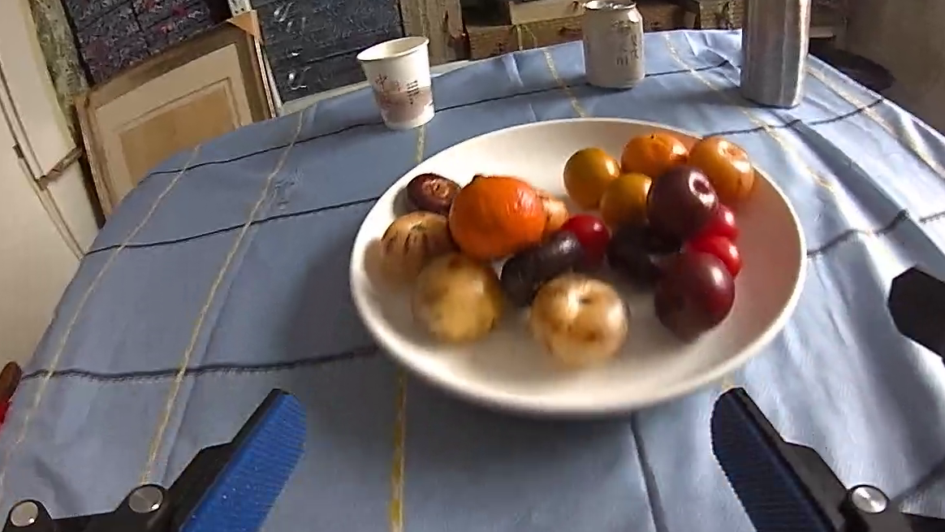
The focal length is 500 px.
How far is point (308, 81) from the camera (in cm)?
127.4
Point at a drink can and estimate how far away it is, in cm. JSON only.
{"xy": [610, 26], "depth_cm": 45.8}
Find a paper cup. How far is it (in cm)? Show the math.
Location: (394, 67)
Endpoints: (372, 90), (431, 78)
Apparent span = sqrt((431 - 372)^2 + (90 - 78)^2) = 60 px
Physical span: about 5.9 cm
Distance = focal length * physical span / apparent span = 500 * 5.9 / 60 = 49.2 cm
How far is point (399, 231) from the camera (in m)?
0.273
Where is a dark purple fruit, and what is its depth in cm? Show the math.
Location: (696, 287)
Endpoints: (680, 337), (709, 254)
Apparent span = sqrt((709 - 680)^2 + (337 - 254)^2) = 88 px
Physical span: about 4.1 cm
Distance = focal length * physical span / apparent span = 500 * 4.1 / 88 = 23.3 cm
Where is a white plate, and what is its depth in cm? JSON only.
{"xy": [502, 371], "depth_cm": 23.1}
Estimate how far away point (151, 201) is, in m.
0.465
